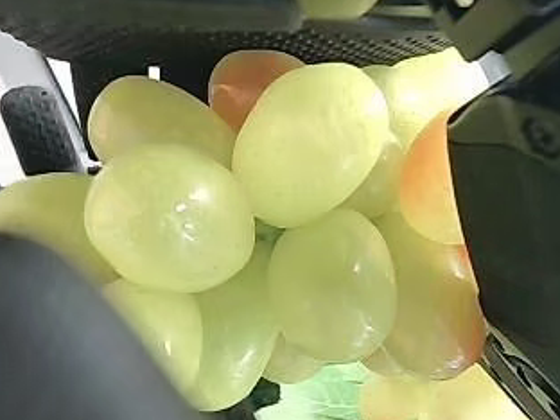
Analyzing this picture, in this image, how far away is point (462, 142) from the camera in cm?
7.3

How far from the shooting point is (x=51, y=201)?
0.310ft

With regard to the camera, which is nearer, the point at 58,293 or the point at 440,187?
the point at 58,293

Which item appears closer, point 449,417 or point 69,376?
point 69,376

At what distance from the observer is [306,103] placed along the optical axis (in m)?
0.09

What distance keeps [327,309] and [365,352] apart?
0.035 feet

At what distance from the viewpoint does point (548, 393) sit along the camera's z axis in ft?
0.28

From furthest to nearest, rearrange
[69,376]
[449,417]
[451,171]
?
1. [449,417]
2. [451,171]
3. [69,376]

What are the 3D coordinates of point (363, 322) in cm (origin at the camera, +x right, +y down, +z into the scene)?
(1.3, 1.8, 8.8)

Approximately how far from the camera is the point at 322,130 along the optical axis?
84 mm

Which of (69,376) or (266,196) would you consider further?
(266,196)

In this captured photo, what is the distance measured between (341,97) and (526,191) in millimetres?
30

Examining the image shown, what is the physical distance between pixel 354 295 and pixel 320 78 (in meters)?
0.03

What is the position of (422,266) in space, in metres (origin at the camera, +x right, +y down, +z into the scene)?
(0.023, 0.009, 0.090)

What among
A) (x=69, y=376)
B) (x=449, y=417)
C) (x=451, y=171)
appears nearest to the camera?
(x=69, y=376)

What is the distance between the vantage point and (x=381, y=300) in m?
0.09

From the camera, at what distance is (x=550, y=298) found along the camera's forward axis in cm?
7.2

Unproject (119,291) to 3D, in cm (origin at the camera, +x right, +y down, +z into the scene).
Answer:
(-2.5, 1.3, 8.3)

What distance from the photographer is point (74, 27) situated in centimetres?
7.4

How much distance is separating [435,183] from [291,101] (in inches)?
1.00

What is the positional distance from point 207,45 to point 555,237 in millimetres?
62

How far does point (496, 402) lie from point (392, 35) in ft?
0.25

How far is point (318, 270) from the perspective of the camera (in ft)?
0.29
